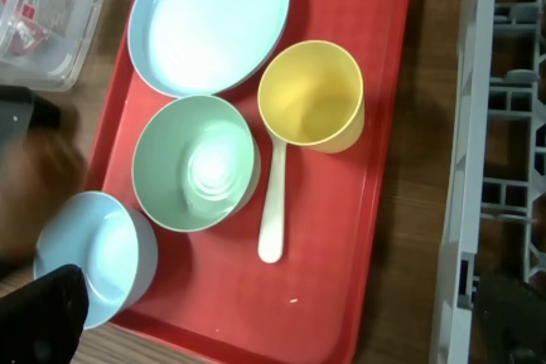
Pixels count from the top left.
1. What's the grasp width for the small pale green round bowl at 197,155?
about 4.5 inches
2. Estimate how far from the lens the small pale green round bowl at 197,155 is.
about 15.3 inches
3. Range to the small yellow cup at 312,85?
about 13.5 inches
